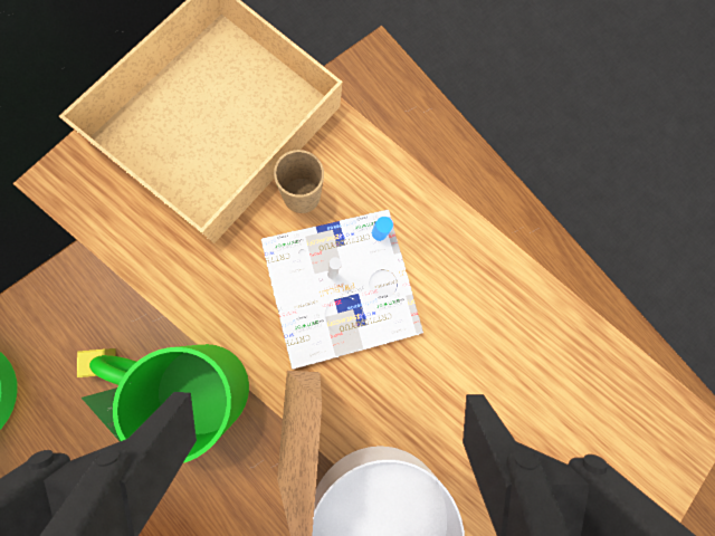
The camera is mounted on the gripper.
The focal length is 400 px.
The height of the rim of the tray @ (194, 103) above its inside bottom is 38 mm.
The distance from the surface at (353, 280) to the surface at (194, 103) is 229 mm.
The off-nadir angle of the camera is 11°.
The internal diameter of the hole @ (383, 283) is 27 mm.
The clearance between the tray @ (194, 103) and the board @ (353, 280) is 32 mm.
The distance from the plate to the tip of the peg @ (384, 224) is 31 mm.
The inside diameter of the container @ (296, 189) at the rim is 37 mm.
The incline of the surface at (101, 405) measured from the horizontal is 90°.
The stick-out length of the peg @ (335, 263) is 60 mm.
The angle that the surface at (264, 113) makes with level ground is 0°.
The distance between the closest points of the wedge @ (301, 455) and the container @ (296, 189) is 143 mm.
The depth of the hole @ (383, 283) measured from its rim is 5 mm.
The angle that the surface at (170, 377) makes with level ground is 1°.
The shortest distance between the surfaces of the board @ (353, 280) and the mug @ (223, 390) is 39 mm.
